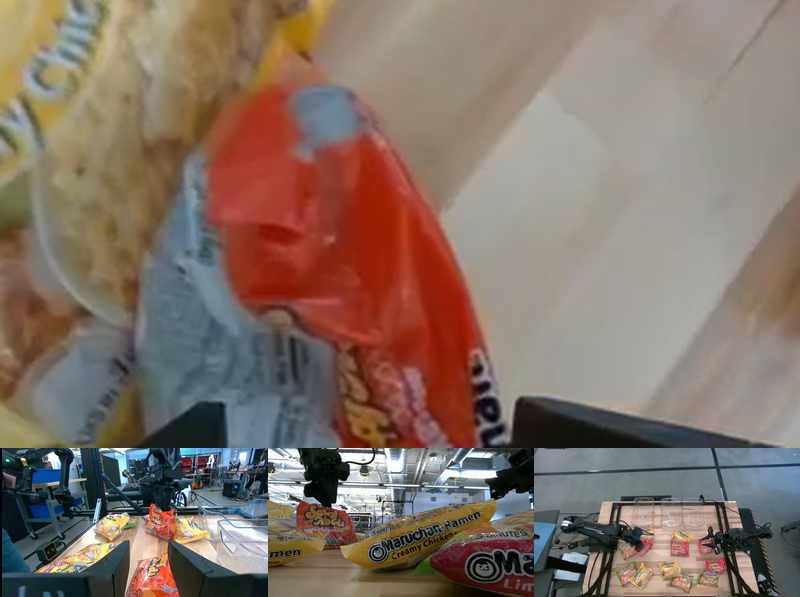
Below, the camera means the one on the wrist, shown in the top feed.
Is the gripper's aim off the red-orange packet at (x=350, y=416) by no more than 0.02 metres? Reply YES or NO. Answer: YES
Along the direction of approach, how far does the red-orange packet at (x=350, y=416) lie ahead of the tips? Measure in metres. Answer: 0.020 metres.
